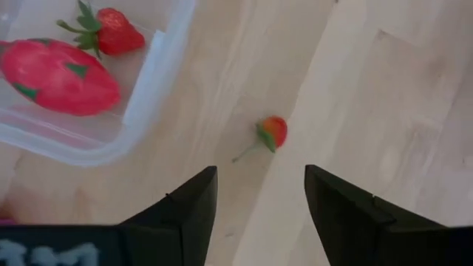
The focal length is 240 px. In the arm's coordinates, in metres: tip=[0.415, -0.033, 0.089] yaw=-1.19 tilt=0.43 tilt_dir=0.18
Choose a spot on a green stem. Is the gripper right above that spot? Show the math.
Green stem: pixel (255, 146)
Going straight down, the gripper lands at: (240, 162)
Gap right in the picture ≈ 0.013 m
Gap up in the picture ≈ 0.014 m
Picture right, in the arm's axes = (cos(yaw), sin(yaw)) = (cos(-1.19), sin(-1.19)) = (0.372, -0.928)
Picture up, in the arm's axes = (-sin(yaw), cos(yaw)) = (0.928, 0.372)
Move = gap right · picture right + gap up · picture up = 0.013 · (0.372, -0.928) + 0.014 · (0.928, 0.372) = (0.018, -0.007) m
Goal = tip + move = (0.415, -0.033) + (0.018, -0.007) = (0.433, -0.040) m
Length of the move = √(0.018² + (-0.007)²) = 0.019 m
Lined up (within 0.02 m)? 0.019 < 0.02, so yes
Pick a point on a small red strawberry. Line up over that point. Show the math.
Small red strawberry: pixel (271, 126)
Going straight down, the gripper lands at: (240, 162)
Gap right in the picture ≈ 0.025 m
Gap up in the picture ≈ 0.030 m
Picture right, in the arm's axes = (cos(yaw), sin(yaw)) = (cos(-1.19), sin(-1.19)) = (0.372, -0.928)
Picture up, in the arm's axes = (-sin(yaw), cos(yaw)) = (0.928, 0.372)
Move = gap right · picture right + gap up · picture up = 0.025 · (0.372, -0.928) + 0.030 · (0.928, 0.372) = (0.037, -0.012) m
Goal = tip + move = (0.415, -0.033) + (0.037, -0.012) = (0.452, -0.045) m
Length of the move = √(0.037² + (-0.012)²) = 0.039 m
Already lined up (within 0.02 m)? 0.039 ≥ 0.02, so no
